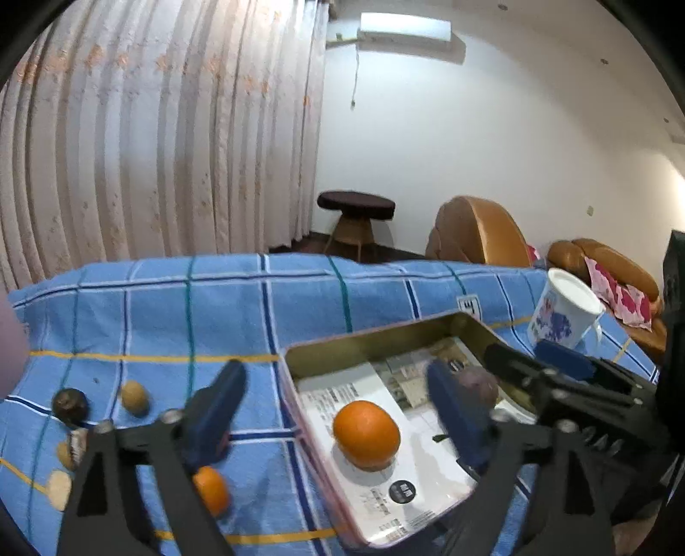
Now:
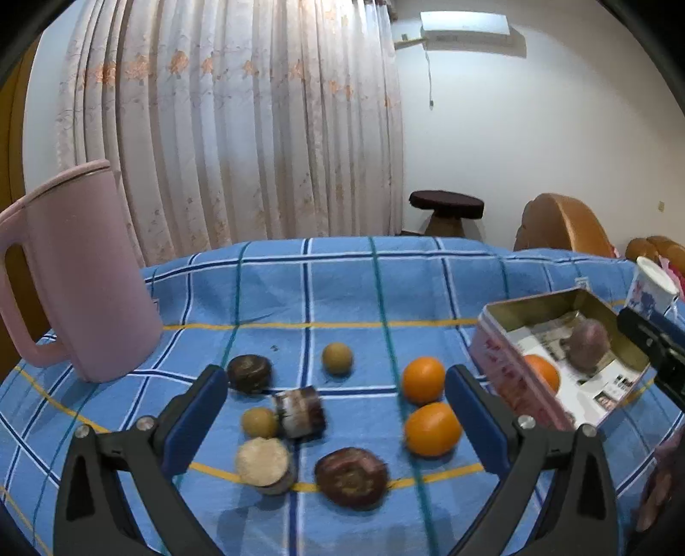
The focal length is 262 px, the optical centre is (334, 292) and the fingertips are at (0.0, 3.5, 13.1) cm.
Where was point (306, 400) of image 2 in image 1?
[88, 440]
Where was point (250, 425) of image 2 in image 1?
[59, 456]
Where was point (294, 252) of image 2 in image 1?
[120, 278]
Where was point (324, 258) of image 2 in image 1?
[143, 285]
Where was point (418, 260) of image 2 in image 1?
[235, 285]
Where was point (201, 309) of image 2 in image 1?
[53, 336]
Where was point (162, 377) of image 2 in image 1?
[21, 404]
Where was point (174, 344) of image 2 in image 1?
[31, 371]
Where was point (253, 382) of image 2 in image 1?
[66, 416]
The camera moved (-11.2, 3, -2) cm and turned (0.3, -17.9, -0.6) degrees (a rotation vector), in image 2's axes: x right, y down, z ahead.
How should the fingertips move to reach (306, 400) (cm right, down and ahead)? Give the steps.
Same point in image 1: (88, 440)
Lens distortion: too large to triangulate
Depth by eye ~ 15.7 cm
Right of the camera ~ -1.8 cm
Down from the camera ~ 6.9 cm
From the fingertips = (right, down, depth) - fingertips = (-1.8, 6.9, 15.7) - (0.0, 3.5, 13.1) = (-1.8, 3.4, 2.6) cm
If I closed now, would that point be between the fingertips? no
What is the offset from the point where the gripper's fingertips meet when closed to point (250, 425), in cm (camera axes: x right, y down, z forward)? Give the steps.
Same point in image 1: (59, 456)
Lens distortion: too large to triangulate
Depth by eye ~ 15.2 cm
Right of the camera ~ -5.6 cm
Down from the camera ~ 8.8 cm
From the fingertips = (right, down, depth) - fingertips = (-5.6, 8.8, 15.2) - (0.0, 3.5, 13.1) = (-5.6, 5.3, 2.1) cm
If I closed now, would that point be between the fingertips? no
